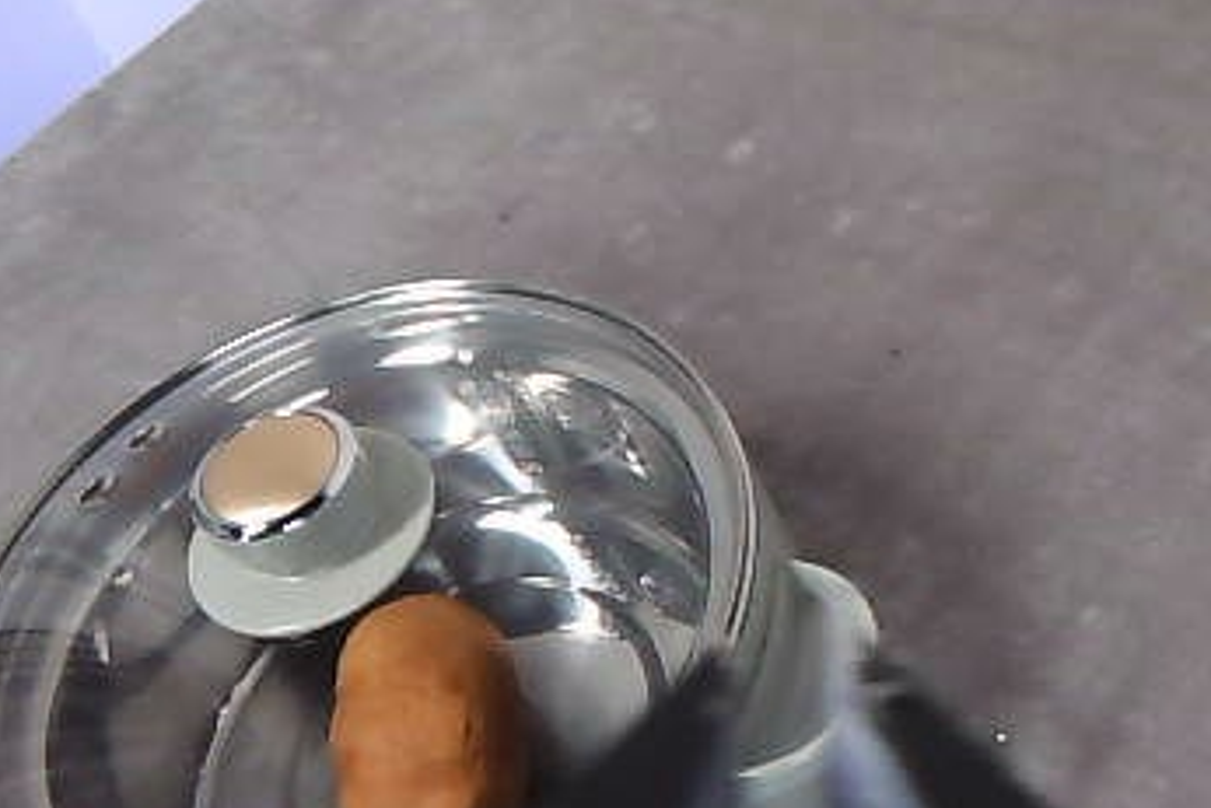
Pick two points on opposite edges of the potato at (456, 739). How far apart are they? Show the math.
Real span ≈ 5.9 cm
Endpoints: (330, 739), (530, 739)
Span in the image = 530 - 330 = 200 px
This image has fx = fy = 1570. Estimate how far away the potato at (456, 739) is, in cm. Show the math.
Depth = focal length · real span / span in the image = 1570 · 5.9 / 200 = 46.3 cm
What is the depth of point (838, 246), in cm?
72.3
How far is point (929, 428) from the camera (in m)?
0.638
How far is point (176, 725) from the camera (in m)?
0.534
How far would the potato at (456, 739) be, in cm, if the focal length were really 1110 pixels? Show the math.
Depth = focal length · real span / span in the image = 1110 · 5.9 / 200 = 32.7 cm
